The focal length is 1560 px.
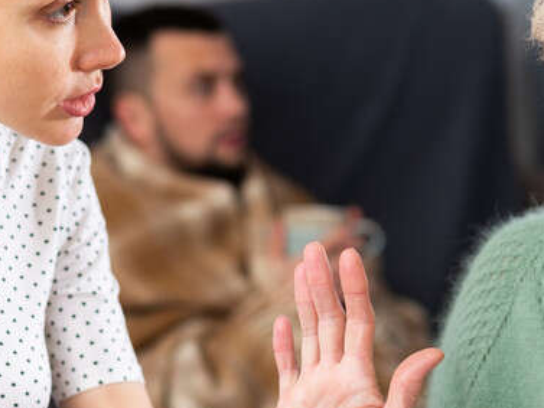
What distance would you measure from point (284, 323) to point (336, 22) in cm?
188

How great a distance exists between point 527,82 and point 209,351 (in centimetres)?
130

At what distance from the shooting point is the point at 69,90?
1.34 meters

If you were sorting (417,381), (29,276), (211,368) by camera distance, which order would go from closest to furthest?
(417,381) → (29,276) → (211,368)

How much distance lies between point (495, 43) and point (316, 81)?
0.44 m

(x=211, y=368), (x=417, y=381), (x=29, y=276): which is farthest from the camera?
(x=211, y=368)

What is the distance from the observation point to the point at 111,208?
8.55ft

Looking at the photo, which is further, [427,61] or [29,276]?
[427,61]

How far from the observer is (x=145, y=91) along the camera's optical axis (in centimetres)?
270

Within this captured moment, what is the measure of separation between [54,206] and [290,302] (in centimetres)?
112

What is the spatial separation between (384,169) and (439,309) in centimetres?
30

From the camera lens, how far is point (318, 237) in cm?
267

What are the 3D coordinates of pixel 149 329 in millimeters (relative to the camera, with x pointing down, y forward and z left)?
(205, 2564, 199)

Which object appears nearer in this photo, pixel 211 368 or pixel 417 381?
pixel 417 381

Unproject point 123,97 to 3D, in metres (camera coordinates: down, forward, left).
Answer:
(-0.18, 2.71, 0.25)

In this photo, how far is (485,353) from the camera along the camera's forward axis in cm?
140

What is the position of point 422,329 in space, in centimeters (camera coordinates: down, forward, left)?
(23, 285, -28)

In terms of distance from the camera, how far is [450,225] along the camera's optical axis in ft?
10.0

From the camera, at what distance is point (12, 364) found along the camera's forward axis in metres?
1.41

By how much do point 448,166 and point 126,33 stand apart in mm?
722

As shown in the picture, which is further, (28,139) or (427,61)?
(427,61)

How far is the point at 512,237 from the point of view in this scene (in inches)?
57.9

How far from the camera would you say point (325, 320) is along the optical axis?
4.07ft
